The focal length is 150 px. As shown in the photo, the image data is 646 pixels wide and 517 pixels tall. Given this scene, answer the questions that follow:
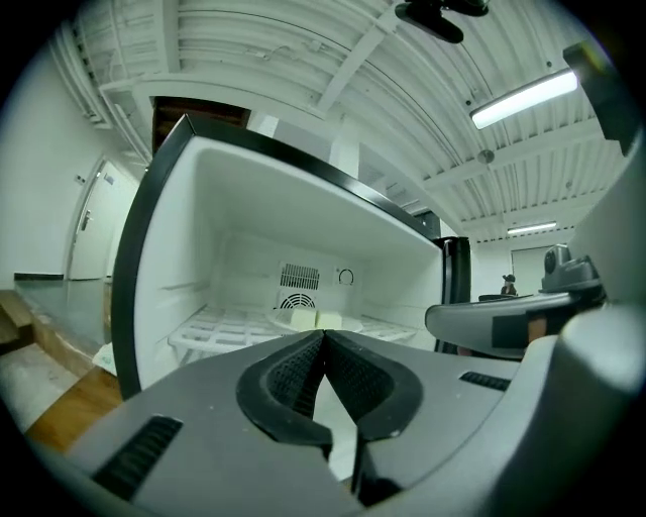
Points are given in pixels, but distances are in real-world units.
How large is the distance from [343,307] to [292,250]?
0.213m

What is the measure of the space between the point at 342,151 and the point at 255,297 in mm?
2244

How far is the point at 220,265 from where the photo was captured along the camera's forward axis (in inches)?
11.50

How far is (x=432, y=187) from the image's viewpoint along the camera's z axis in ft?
9.603

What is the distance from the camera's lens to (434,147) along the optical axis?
220.3 centimetres

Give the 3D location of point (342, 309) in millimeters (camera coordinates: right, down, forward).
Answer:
(57, 146, 418)

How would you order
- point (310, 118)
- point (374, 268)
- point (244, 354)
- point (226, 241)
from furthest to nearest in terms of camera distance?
point (310, 118) > point (374, 268) > point (226, 241) > point (244, 354)

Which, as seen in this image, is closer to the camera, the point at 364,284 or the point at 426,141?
the point at 364,284

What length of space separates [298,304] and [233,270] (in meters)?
0.171

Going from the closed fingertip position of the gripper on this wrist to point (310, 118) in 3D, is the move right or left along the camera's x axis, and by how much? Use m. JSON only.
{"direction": "left", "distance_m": 0.186}

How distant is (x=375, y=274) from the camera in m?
0.408

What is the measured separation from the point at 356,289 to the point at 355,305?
0.048 meters

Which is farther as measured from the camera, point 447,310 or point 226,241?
point 226,241

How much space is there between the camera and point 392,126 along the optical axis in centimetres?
209.2

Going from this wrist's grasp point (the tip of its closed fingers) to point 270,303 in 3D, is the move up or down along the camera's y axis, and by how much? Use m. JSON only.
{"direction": "down", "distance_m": 0.052}

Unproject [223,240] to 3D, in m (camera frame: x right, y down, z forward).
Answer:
(-0.214, -0.037, 0.297)

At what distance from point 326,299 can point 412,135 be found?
11.137 ft

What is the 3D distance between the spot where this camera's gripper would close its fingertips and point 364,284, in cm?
34.7

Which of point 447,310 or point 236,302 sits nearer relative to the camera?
point 447,310

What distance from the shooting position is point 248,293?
31.6 cm

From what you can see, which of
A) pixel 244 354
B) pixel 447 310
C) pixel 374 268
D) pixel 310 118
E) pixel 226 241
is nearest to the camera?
pixel 244 354

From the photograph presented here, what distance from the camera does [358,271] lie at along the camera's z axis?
44.3 cm

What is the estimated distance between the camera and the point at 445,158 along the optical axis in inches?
90.17

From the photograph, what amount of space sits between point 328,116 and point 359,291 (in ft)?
8.925

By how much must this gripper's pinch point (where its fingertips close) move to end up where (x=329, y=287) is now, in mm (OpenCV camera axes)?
(11, 25, 295)

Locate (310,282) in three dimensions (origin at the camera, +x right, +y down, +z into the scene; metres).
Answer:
(-0.030, 0.062, 0.383)

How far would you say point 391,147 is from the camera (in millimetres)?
2467
